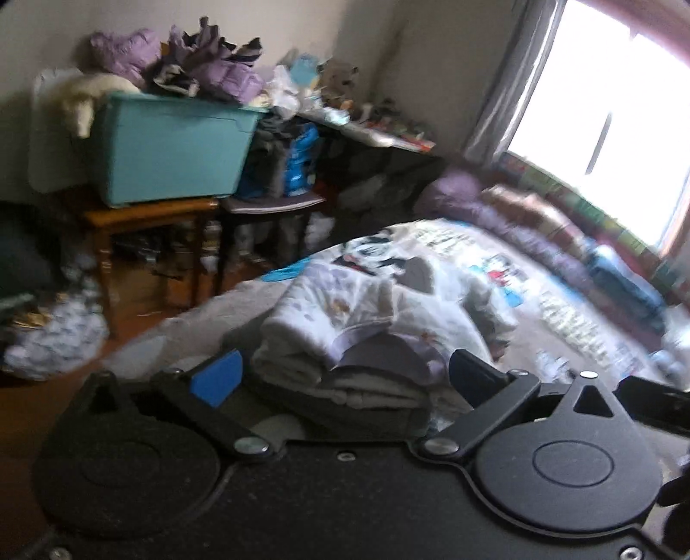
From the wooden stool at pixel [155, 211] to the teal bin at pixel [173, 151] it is 15.7 cm.
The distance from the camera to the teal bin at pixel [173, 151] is 67.7 cm.
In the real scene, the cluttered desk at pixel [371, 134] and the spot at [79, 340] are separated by 118.5 cm, point to point.
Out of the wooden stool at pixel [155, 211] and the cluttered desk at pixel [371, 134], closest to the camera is the wooden stool.
